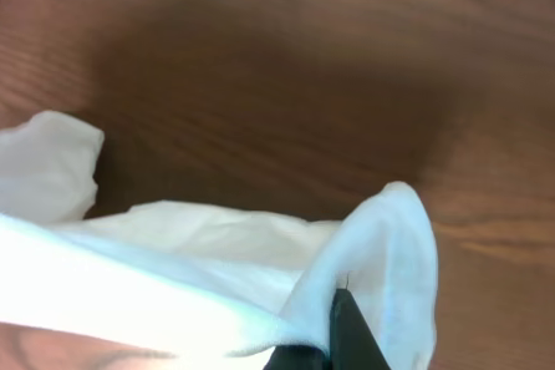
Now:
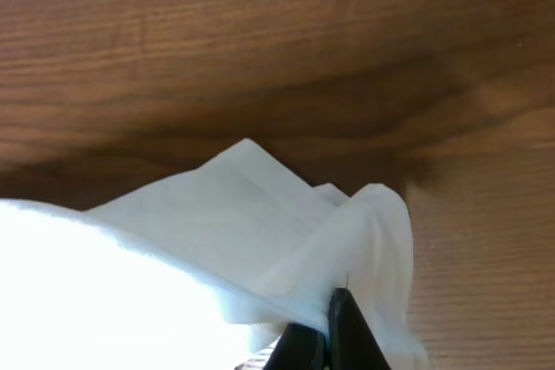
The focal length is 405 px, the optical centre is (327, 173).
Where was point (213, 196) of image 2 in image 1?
[332, 226]
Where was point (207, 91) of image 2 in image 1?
[348, 157]
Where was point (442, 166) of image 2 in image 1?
[485, 261]
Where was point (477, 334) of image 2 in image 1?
out of view
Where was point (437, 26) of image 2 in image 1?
[509, 175]
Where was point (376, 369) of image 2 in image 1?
on the gripper
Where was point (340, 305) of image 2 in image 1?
on the gripper
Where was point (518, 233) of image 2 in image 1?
[520, 320]
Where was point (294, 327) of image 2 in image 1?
on the gripper
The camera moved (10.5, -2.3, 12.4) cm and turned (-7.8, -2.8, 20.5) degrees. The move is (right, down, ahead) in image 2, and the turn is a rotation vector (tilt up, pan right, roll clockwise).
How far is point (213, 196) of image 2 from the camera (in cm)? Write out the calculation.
In image 1: (332, 226)
Lens distortion: small
Corrected for the turn = (332, 226) rotated by (7.8, 2.8, -20.5) degrees = (360, 163)
Disparity in x = 360 - 213 = 147 px
Pixels from centre = 360 - 327 = 33 px
Depth = (focal length * move right - pixels from centre * move ahead) / disparity = (405 * 10.5 - 33 * 12.4) / 147 = (4252.5 - 409.2) / 147 = 3843.3 / 147 = 26.1 cm
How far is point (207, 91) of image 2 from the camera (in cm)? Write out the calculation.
In image 1: (348, 157)
Lens distortion: small
Corrected for the turn = (348, 157) rotated by (7.8, 2.8, -20.5) degrees = (351, 92)
Disparity in x = 351 - 207 = 144 px
Pixels from centre = 351 - 327 = 24 px
Depth = (focal length * move right - pixels from centre * move ahead) / disparity = (405 * 10.5 - 24 * 12.4) / 144 = (4252.5 - 297.6) / 144 = 3954.9 / 144 = 27.5 cm
